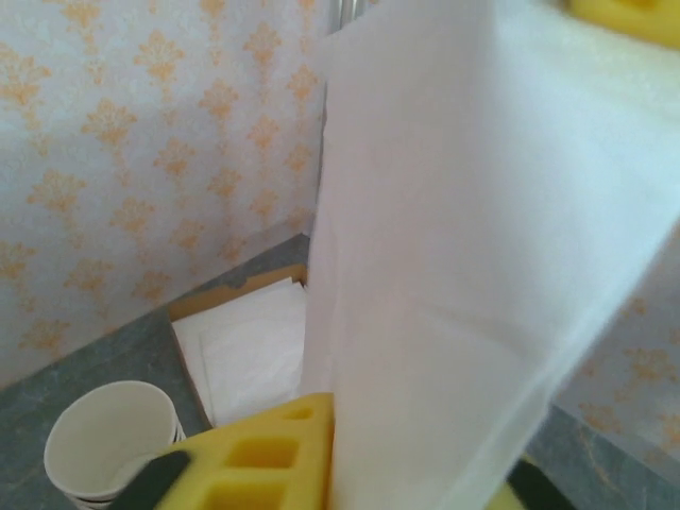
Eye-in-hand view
At what distance from the camera does the spot at pixel [53, 374] appear? Answer in cm. Digits only. 53.2
Does the camera see the spot at pixel [32, 323] from a shorter distance than the spot at pixel [369, 492]? Nope.
what is distance between the spot at pixel [57, 352] and the spot at pixel [32, 323]
Answer in cm. Digits only. 6.2
What depth would a depth sensor at the camera report for the spot at pixel [40, 329]? Answer in cm. Digits only. 52.8
Need the farther of the spot at pixel [294, 248] and the spot at pixel [642, 449] from the camera. spot at pixel [294, 248]
